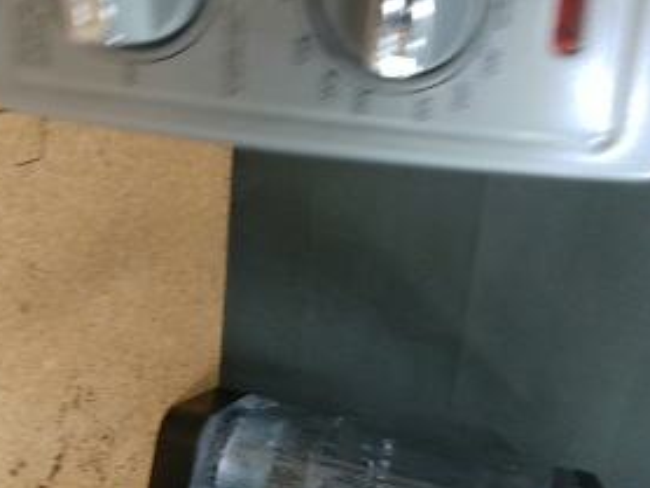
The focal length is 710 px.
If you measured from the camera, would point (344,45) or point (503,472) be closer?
point (344,45)
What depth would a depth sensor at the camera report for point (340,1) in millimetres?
156 mm
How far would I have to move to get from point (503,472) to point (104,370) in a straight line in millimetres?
301 mm
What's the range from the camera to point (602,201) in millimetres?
485 mm
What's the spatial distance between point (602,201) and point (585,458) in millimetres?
205 mm
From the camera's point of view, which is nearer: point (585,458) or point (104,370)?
point (104,370)
